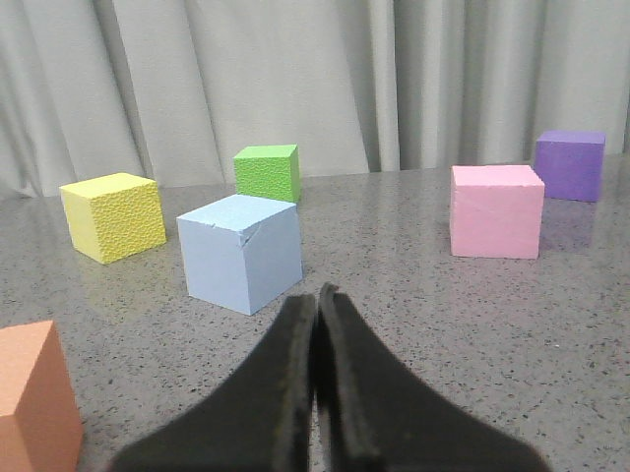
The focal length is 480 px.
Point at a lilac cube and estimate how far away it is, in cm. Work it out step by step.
Position in the image: (569, 156)
Opposite edges: (565, 199), (572, 130)
Size in pixels = sqrt((572 - 565)^2 + (199 - 130)^2) = 69 px
True size: about 7.4 cm
Depth = focal length * true size / size in pixels = 480 * 7.4 / 69 = 51.5 cm
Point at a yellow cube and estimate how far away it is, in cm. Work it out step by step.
Position in the image: (112, 210)
Opposite edges: (69, 227), (160, 207)
Size in pixels = sqrt((160 - 69)^2 + (227 - 207)^2) = 93 px
True size: about 8.3 cm
Depth = focal length * true size / size in pixels = 480 * 8.3 / 93 = 42.8 cm
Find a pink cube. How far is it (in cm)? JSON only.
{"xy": [495, 199], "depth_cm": 36.2}
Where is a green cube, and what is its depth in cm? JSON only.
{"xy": [266, 169], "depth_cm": 50.4}
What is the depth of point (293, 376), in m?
0.080
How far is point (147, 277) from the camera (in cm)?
38.3
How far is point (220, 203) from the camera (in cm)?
35.3
